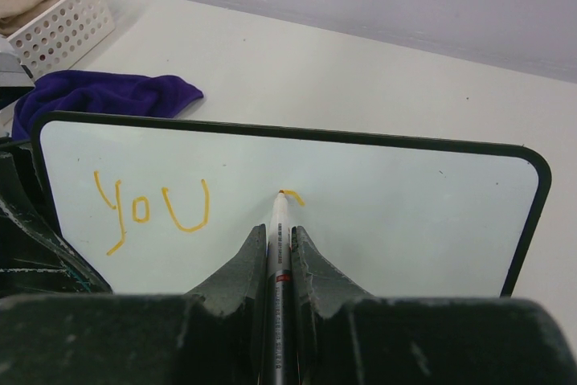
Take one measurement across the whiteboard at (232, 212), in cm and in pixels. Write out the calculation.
True span ≈ 29.3 cm
Edges: (52, 200), (532, 232)
Span in the image = √((532 - 52)² + (232 - 200)²) = 481 px
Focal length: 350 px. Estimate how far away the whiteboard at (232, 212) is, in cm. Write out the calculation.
Distance from the camera = focal length × true span / span in the image = 350 × 29.3 / 481 = 21.3 cm
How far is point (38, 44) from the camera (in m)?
0.450
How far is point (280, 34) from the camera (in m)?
0.544
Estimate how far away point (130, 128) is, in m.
0.201
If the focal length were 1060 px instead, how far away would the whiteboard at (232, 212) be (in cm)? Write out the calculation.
Distance from the camera = focal length × true span / span in the image = 1060 × 29.3 / 481 = 64.6 cm
